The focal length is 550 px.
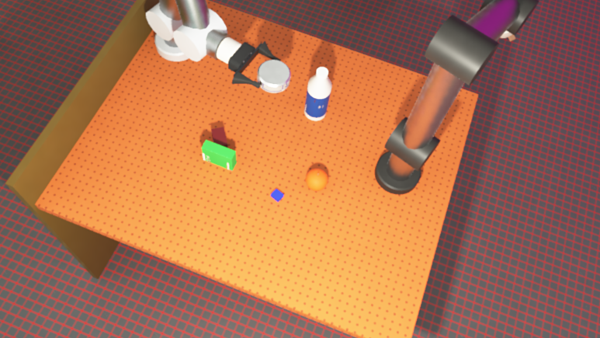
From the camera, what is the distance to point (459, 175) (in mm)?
2276

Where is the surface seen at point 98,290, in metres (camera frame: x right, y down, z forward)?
(-0.714, 0.428, 1.962)

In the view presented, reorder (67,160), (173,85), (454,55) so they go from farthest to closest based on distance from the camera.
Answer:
1. (173,85)
2. (67,160)
3. (454,55)

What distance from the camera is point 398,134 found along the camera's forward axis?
1.32 metres

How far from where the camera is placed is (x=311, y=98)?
1.48m

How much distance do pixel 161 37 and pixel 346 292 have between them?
0.86m

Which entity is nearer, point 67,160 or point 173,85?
point 67,160

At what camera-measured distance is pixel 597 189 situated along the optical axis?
2.29 metres

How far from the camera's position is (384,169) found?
1.47 metres

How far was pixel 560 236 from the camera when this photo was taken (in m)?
2.19

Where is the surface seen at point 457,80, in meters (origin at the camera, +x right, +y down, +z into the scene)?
(0.306, -0.172, 1.068)

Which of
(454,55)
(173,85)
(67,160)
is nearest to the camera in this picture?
(454,55)

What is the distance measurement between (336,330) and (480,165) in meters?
0.92

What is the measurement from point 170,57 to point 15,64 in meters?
1.13

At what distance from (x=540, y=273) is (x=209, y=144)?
1.42 meters

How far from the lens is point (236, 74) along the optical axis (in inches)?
54.46

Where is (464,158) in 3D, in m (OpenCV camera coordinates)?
(0.690, -0.042, 2.314)

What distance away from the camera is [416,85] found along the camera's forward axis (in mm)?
1649

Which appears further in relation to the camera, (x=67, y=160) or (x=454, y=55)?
(x=67, y=160)

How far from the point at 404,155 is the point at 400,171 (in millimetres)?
94

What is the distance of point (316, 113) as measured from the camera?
5.038 feet

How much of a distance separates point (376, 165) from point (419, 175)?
119mm
